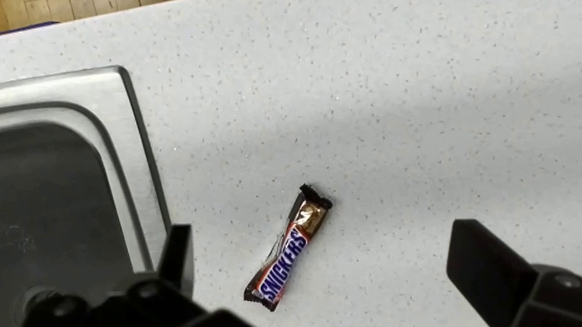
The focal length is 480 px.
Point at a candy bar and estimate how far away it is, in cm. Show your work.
Pixel: (288, 253)
Edge pixels: (259, 302), (318, 193)
Size in pixels = √((318 − 259)² + (302 − 193)²) = 124 px
Real size ≈ 12.3 cm
Depth = focal length × real size / size in pixels = 480 × 12.3 / 124 = 47.6 cm
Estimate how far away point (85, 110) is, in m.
0.427
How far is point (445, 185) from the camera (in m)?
0.439
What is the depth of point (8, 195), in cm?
60.0
